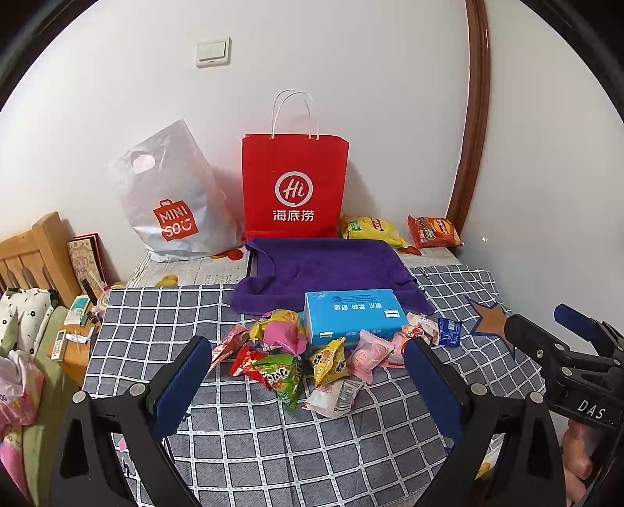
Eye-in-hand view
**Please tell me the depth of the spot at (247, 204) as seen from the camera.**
Approximately 520 millimetres.

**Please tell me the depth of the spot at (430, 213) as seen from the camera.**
Approximately 752 millimetres.

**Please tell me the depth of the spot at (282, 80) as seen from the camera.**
Approximately 461 millimetres.

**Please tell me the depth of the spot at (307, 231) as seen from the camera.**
Approximately 577 millimetres.

